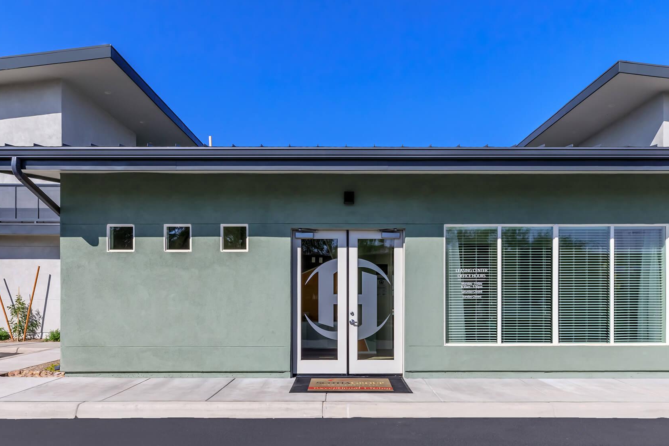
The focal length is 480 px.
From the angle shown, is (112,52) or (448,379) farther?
(112,52)

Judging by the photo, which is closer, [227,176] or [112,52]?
[227,176]

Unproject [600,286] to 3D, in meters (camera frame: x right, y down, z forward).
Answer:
(5.21, 1.25, 9.06)

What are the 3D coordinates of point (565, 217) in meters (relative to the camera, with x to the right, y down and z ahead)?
(4.51, -0.10, 9.16)

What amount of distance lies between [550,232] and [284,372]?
5827 mm

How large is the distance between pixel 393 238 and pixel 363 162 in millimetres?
1690

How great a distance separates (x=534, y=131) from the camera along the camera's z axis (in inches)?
874

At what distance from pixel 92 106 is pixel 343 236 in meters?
13.9

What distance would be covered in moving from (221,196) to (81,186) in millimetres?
2712

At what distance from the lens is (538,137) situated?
22247 millimetres

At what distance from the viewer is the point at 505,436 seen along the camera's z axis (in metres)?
5.91

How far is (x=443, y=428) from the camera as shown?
6.24 meters

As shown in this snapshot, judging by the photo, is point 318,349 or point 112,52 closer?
point 318,349

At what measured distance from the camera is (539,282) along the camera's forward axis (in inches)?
358

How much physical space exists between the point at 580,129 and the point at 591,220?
13.2 meters

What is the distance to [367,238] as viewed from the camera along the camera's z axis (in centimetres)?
935

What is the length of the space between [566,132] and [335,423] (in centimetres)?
1912

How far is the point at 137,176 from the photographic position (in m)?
9.56

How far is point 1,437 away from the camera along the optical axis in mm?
6145

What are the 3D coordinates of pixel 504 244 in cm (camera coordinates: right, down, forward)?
(332, 44, 917)

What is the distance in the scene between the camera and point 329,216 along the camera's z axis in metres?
9.27
